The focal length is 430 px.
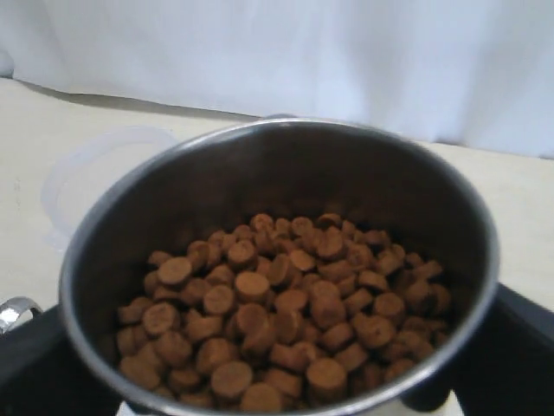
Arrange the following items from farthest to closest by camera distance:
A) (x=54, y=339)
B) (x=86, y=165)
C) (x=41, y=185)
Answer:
1. (x=41, y=185)
2. (x=86, y=165)
3. (x=54, y=339)

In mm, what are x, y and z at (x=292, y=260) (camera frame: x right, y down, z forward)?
(4, 16, 99)

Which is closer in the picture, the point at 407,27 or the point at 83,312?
the point at 83,312

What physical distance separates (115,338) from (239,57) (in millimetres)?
424

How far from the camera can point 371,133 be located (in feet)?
0.347

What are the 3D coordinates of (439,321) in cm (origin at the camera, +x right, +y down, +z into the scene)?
(3.3, 2.6, 8.6)

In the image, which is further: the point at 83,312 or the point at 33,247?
the point at 33,247

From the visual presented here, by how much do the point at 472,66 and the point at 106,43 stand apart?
392 millimetres

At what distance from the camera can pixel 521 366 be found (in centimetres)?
7.2

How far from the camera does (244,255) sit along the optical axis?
99 mm

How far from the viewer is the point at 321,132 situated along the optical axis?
112 mm

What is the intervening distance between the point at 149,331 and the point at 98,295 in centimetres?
1.3

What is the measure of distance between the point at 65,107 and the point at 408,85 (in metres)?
0.421

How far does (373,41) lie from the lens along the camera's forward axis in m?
0.423

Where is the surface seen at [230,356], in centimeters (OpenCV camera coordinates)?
(-0.7, 2.6, 6.8)

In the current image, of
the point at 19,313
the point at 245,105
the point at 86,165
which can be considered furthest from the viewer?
the point at 245,105

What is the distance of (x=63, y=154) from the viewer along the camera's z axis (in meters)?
0.493

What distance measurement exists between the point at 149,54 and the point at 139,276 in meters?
0.442

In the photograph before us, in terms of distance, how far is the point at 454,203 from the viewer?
91 millimetres

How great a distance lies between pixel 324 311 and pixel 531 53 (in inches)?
16.30

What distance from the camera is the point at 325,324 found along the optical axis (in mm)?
81

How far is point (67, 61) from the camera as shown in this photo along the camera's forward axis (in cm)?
51.7

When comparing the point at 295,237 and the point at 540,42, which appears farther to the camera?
the point at 540,42
